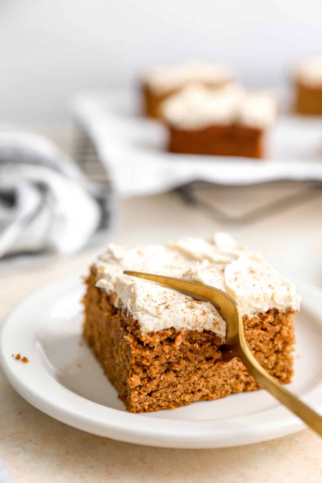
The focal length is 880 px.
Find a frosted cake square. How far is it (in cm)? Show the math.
Location: (183, 326)
Edge pixels: (83, 329), (297, 310)
Span in the image = √((297 − 83)² + (329 − 310)²) = 215 px
Real span ≈ 7.9 cm
Distance = focal length × real span / span in the image = 880 × 7.9 / 215 = 32.3 cm
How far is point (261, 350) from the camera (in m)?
0.327
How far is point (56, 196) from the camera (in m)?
0.467
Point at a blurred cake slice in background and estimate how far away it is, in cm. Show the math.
Location: (219, 120)
Edge pixels: (164, 121), (275, 118)
Span in the image = √((275 − 164)² + (121 − 118)²) = 111 px
Real span ≈ 7.1 cm
Distance = focal length × real span / span in the image = 880 × 7.1 / 111 = 56.3 cm
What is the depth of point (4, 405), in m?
0.323
